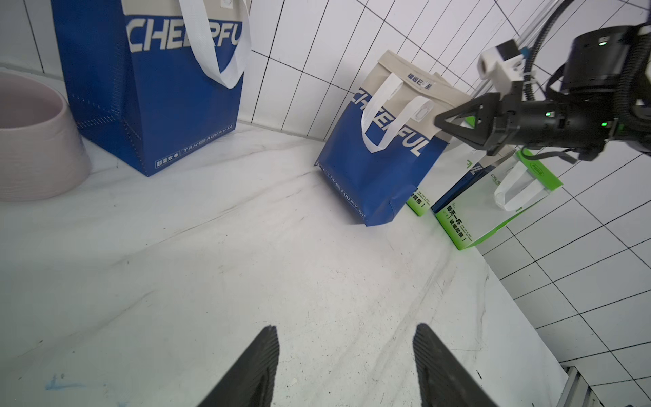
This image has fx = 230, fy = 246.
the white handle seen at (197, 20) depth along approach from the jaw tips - 26 centimeters
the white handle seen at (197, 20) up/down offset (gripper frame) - up: 15 centimeters
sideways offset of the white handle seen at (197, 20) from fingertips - left: 16 centimeters
